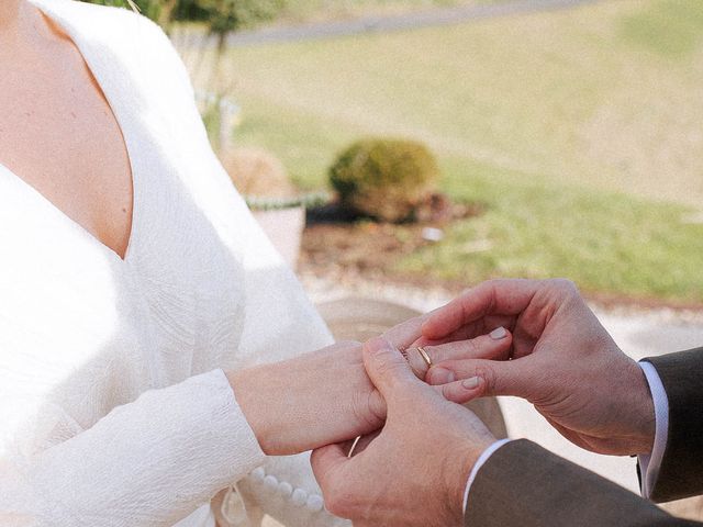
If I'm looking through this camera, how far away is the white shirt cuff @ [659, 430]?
836 millimeters.
